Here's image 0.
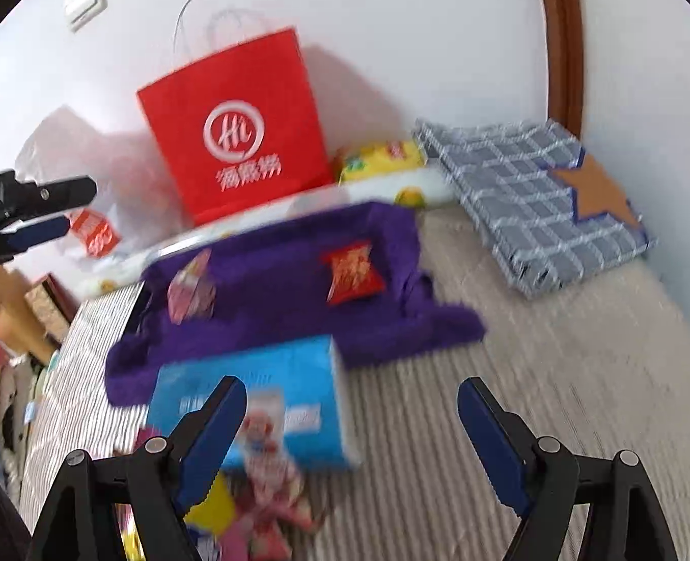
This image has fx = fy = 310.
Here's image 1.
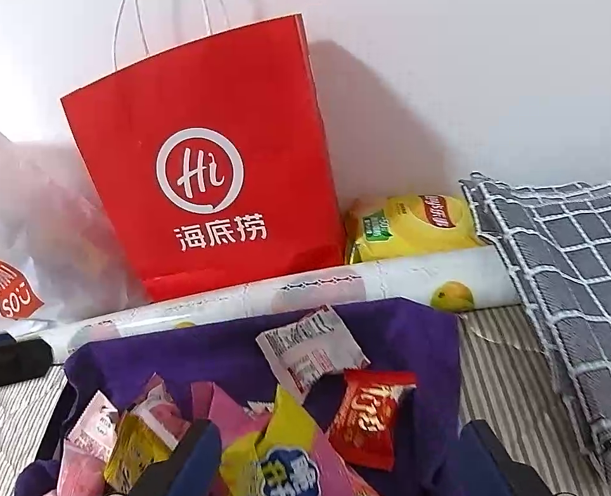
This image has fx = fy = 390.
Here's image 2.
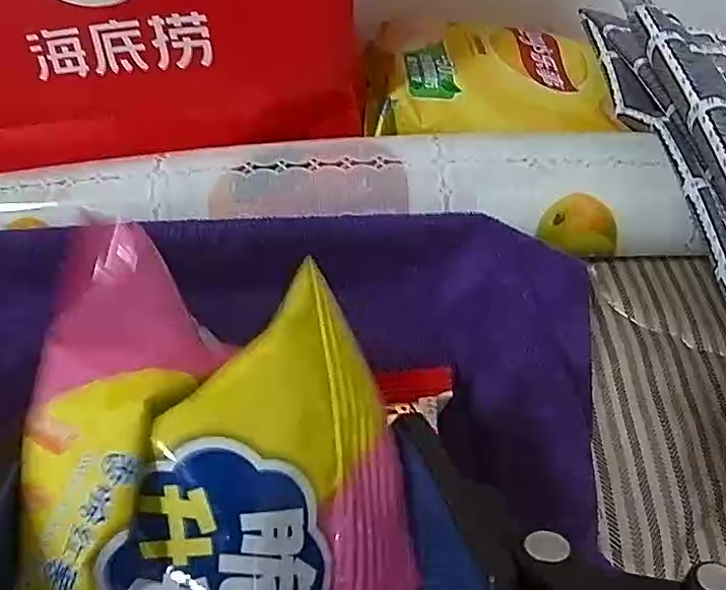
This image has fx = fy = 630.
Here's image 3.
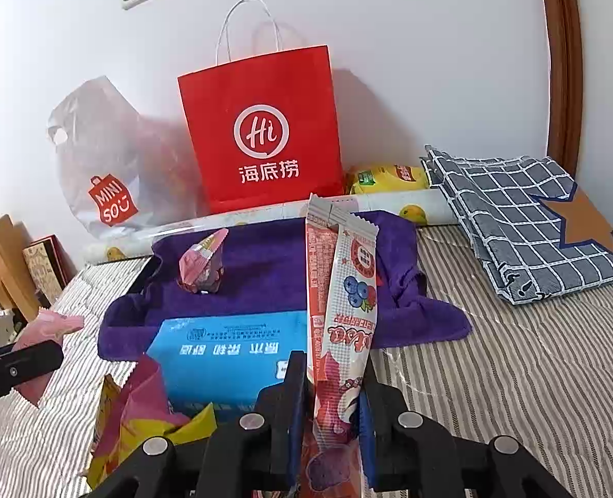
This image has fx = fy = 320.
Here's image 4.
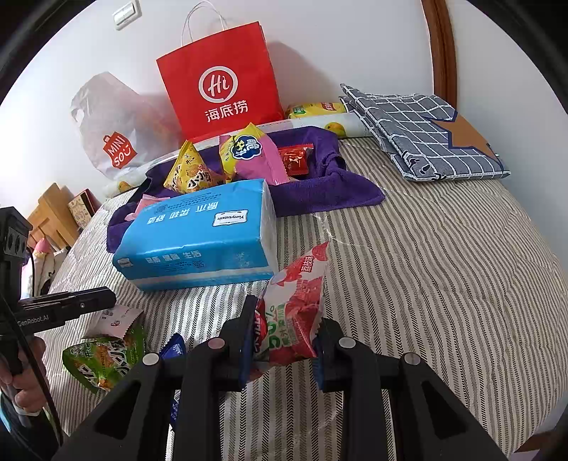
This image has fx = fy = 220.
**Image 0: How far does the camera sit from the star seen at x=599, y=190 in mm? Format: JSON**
{"result_mm": 320}

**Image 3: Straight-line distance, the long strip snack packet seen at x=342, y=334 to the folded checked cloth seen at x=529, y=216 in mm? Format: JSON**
{"result_mm": 420}

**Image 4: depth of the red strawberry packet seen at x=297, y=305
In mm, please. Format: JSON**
{"result_mm": 84}

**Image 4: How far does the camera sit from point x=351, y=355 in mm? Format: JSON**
{"result_mm": 70}

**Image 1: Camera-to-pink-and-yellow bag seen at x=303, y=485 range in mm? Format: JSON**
{"result_mm": 175}

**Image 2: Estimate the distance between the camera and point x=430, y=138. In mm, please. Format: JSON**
{"result_mm": 275}

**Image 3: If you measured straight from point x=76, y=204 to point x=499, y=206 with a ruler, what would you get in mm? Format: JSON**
{"result_mm": 724}

